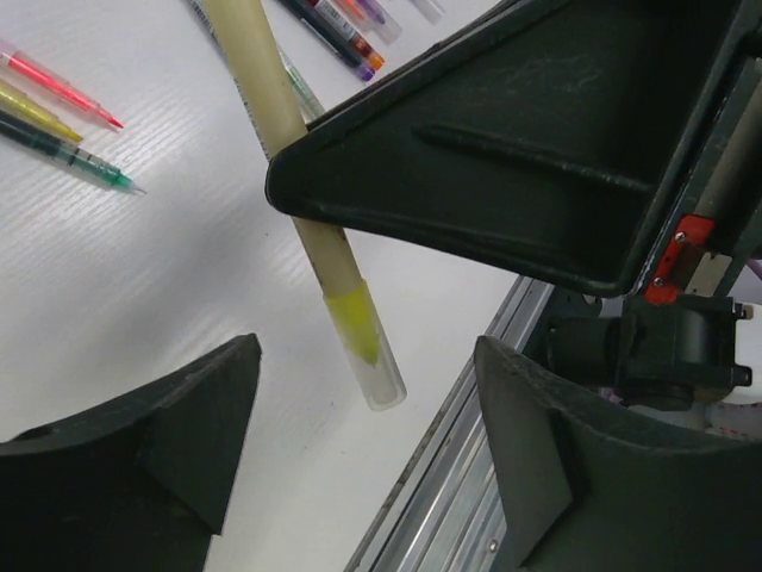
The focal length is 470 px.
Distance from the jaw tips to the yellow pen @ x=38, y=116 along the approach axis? About 10.2 cm
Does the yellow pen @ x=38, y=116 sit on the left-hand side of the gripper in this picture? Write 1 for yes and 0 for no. 1
